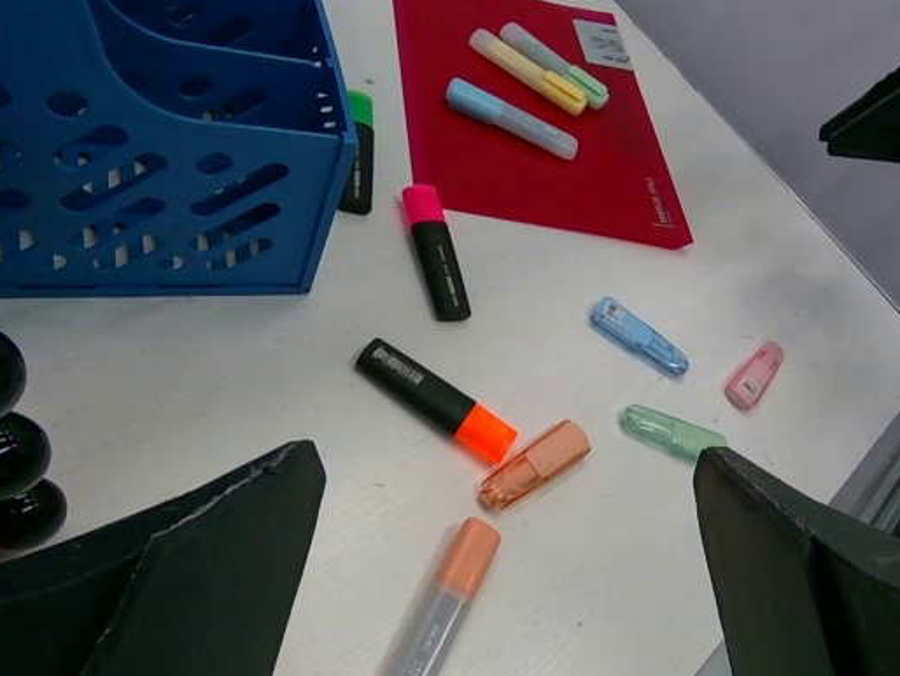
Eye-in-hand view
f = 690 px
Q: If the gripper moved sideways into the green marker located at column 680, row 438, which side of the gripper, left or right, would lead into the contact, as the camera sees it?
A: Right.
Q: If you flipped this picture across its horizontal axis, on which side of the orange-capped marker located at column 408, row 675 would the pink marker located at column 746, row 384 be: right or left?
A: Right.
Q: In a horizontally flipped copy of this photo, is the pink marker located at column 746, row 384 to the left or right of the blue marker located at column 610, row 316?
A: Left.
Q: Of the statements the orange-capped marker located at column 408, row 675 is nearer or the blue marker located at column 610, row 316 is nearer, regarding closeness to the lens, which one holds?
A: The orange-capped marker is nearer.
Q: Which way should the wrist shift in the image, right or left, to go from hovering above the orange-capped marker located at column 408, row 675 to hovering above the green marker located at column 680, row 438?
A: Right.
